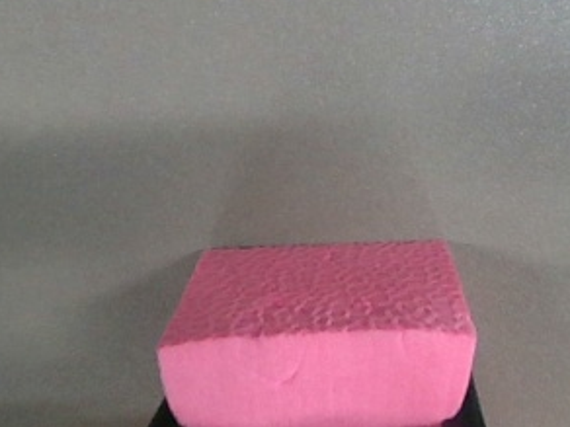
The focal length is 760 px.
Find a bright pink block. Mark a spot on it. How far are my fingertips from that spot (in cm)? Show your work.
Where the fingertips would meet: pixel (323, 404), depth ≈ 16.4 cm
Bright pink block: pixel (319, 361), depth ≈ 13.0 cm
Forward = object depth − fingertip depth = 13.0 − 16.4 = -3.4 cm
Right of the fingertips ≈ 0.1 cm
Down from the fingertips ≈ -2.0 cm
Straight-line distance = √(forward² + right² + down²) = √((-3.4)² + 0.1² + (-2.0)²) = 3.9 cm
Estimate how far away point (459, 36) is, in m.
0.18
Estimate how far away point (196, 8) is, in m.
0.18
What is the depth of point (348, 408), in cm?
13.2
